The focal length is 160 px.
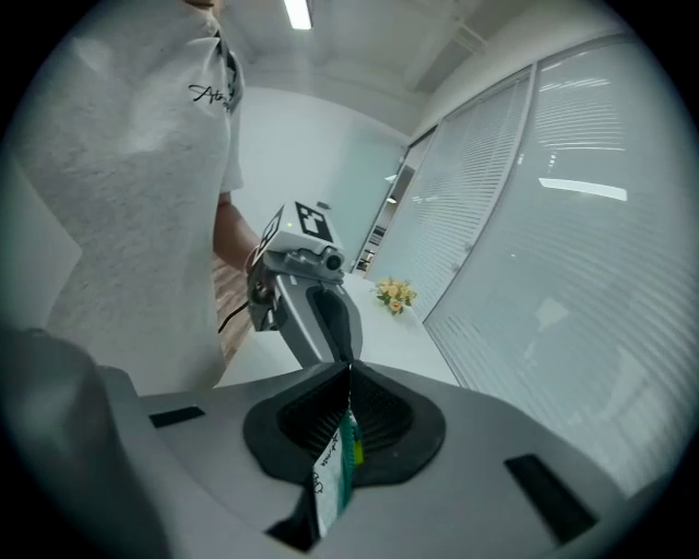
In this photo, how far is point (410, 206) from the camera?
126.2cm

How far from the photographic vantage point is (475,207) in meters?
0.581

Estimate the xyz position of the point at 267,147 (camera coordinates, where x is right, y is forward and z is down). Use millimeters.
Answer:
(-1188, 1797, -1874)

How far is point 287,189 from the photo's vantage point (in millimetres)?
2078

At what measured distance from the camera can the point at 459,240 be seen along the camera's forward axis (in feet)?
2.095

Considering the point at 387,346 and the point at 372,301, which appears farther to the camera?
the point at 372,301

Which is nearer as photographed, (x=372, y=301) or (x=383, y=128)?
(x=372, y=301)

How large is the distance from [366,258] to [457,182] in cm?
193.0

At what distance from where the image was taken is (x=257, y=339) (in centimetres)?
30.5

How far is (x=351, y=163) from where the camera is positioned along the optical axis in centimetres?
198.8

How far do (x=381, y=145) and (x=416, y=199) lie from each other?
1.417m

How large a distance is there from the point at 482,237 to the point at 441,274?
0.764 ft

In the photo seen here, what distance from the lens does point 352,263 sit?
2.610 m

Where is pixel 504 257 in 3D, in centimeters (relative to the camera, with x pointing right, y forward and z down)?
(49.5, 42.0, -7.8)

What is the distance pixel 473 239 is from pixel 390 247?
0.862m

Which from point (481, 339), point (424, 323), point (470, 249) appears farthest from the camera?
point (424, 323)

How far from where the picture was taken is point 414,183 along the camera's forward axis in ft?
4.338
